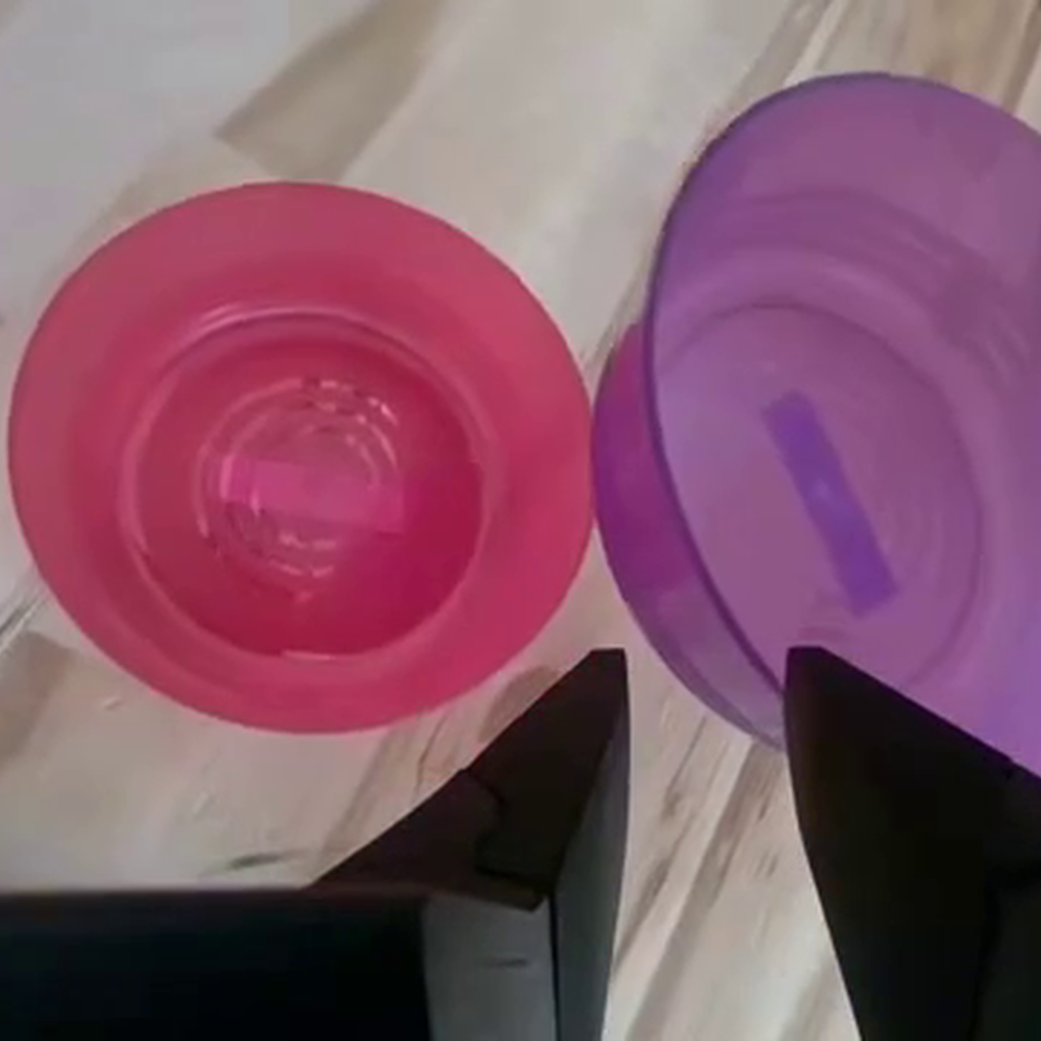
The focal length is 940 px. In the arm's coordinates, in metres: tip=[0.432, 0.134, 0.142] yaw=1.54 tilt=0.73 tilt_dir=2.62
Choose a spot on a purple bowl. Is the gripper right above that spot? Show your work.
Purple bowl: at (912, 417)
Going straight down, the gripper lands at: (452, 739)
Error right in the picture ≈ 0.063 m
Error up in the picture ≈ 0.058 m
Picture right, in the arm's axes = (cos(yaw), sin(yaw)) = (cos(1.54), sin(1.54)) = (0.031, 1.000)
Picture up, in the arm's axes = (-sin(yaw), cos(yaw)) = (-1.000, 0.031)
Move = error right × picture right + error up × picture up = 0.063 × (0.031, 1.000) + 0.058 × (-1.000, 0.031) = (-0.056, 0.065) m
Goal = tip + move = (0.432, 0.134) + (-0.056, 0.065) = (0.376, 0.199) m
Length of the move = √((-0.056)² + 0.065²) = 0.086 m
Lined up (within 0.02 m)? 0.086 ≥ 0.02, so no
